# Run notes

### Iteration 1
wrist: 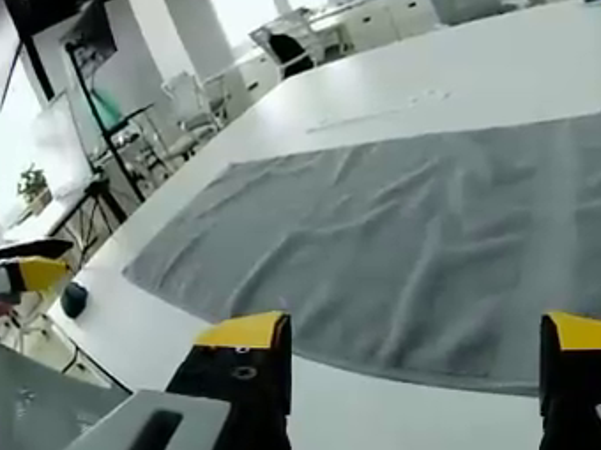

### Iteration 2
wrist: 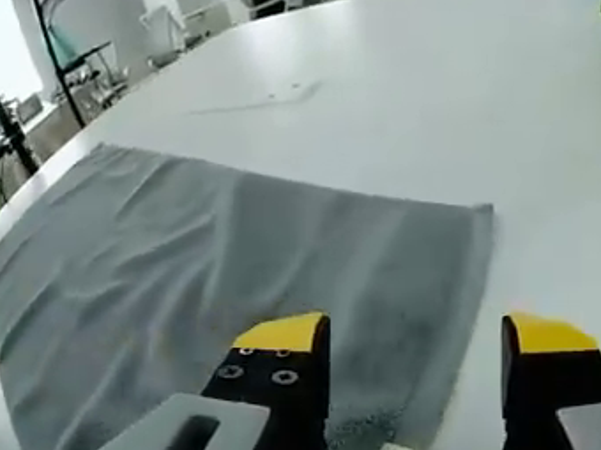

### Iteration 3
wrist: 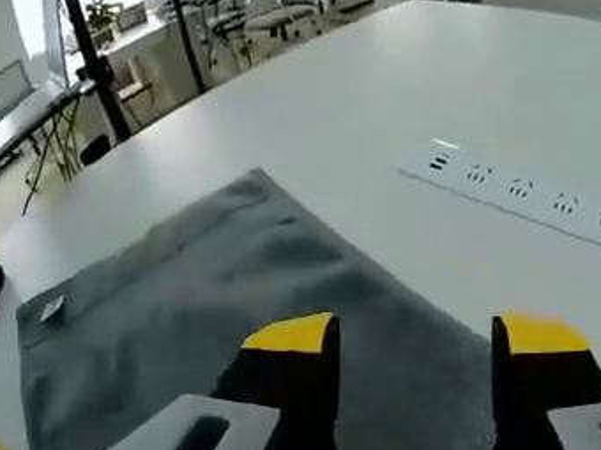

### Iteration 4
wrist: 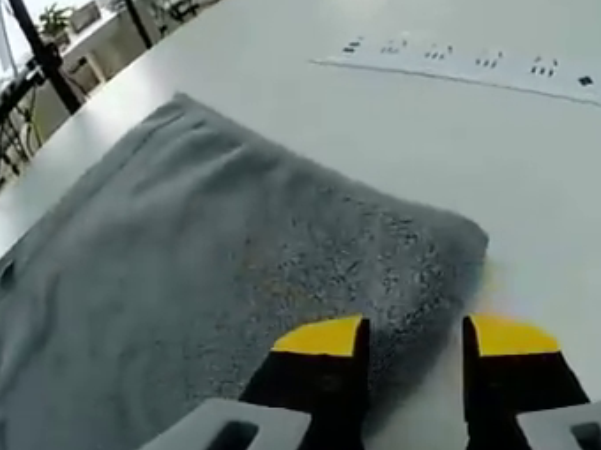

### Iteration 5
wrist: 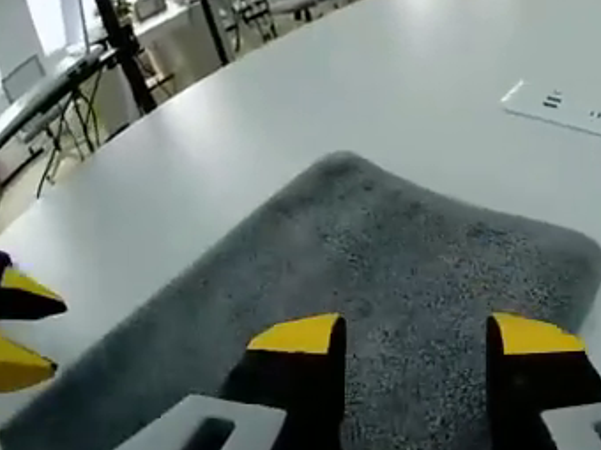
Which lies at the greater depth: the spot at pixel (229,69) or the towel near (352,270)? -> the spot at pixel (229,69)
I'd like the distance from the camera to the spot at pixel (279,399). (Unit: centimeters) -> 7.5 cm
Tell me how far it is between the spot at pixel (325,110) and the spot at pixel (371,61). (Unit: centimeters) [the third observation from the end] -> 17.0 cm
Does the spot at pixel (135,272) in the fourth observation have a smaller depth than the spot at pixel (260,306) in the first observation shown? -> yep
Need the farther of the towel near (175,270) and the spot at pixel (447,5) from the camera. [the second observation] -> the spot at pixel (447,5)
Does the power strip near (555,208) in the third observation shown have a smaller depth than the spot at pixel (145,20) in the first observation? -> yep
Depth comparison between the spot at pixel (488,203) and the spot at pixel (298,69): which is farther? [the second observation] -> the spot at pixel (298,69)
